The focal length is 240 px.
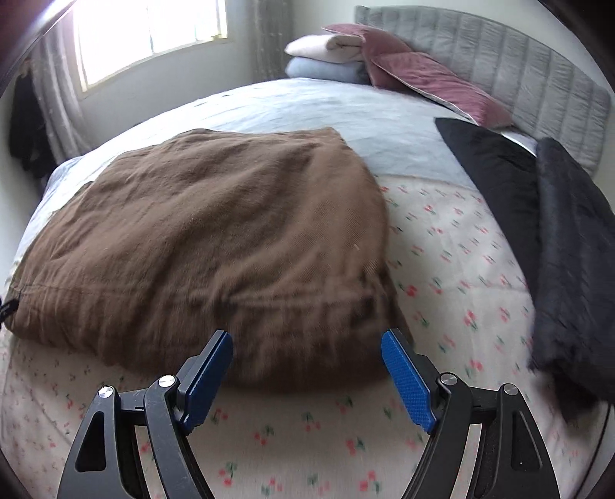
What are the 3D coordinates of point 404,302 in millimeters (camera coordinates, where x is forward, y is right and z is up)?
(171, 76, -28)

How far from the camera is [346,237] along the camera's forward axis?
0.530ft

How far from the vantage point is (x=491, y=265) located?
0.190m

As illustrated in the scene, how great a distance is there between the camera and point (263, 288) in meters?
0.139

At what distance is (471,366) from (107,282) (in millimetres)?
278

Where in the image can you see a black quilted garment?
[569,245]

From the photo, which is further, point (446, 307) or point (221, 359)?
point (446, 307)

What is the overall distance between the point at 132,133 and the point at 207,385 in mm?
1026

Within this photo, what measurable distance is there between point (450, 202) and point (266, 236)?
23.8cm

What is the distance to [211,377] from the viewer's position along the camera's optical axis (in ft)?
0.265

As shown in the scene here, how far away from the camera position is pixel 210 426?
11.9 cm

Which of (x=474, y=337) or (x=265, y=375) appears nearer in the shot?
(x=265, y=375)

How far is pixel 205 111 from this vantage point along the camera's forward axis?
2.109 ft

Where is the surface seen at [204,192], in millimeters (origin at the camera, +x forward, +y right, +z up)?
(198, -95, 68)

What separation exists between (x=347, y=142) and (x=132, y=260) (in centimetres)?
38.0

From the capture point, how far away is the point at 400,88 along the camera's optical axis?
0.833 metres

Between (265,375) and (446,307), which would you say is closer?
(265,375)

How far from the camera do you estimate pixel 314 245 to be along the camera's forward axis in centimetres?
16.0
